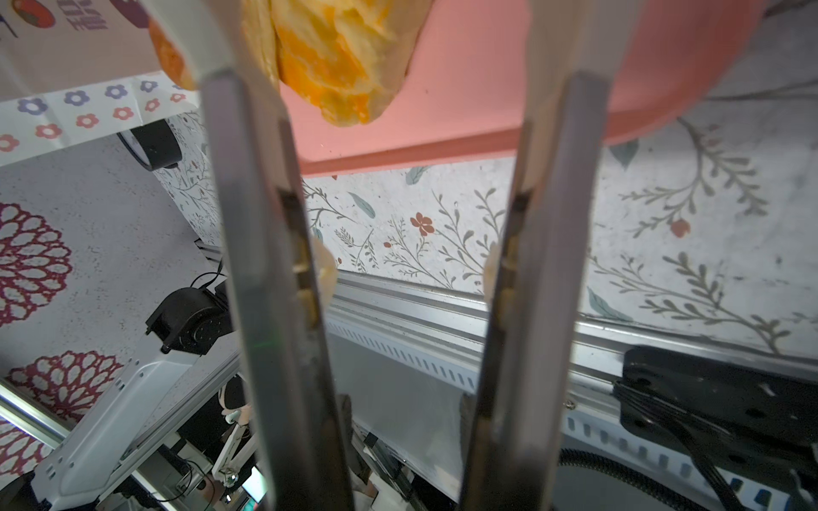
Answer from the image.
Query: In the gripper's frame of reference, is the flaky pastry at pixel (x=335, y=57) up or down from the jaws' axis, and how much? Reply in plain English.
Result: The up/down move of the end effector in its own frame that lines it up with the flaky pastry at pixel (x=335, y=57) is 100 millimetres up.
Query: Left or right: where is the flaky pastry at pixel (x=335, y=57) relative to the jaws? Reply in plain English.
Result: The flaky pastry at pixel (x=335, y=57) is positioned to the gripper's left.
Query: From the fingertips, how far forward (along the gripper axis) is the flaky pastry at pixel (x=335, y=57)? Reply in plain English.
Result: For the fingertips to be even with the flaky pastry at pixel (x=335, y=57), the arm must advance 76 millimetres.
